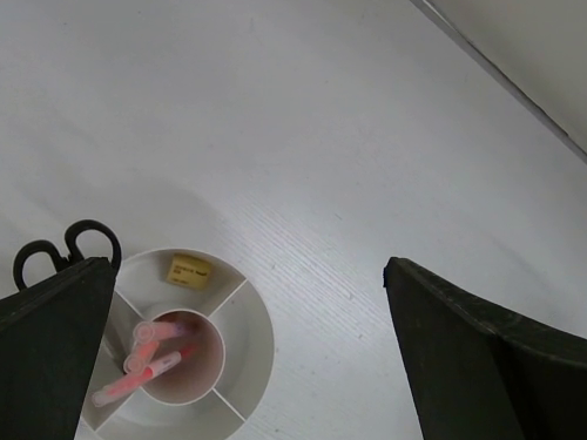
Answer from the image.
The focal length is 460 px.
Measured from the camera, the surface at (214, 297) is 14.8 inches away.
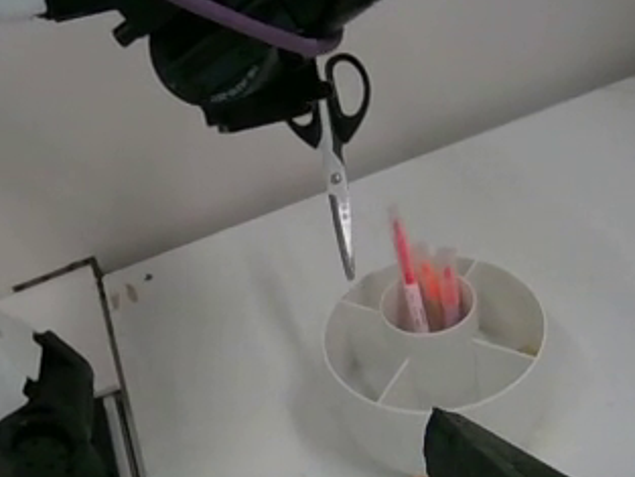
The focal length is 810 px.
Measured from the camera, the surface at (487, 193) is 31.7 inches away.
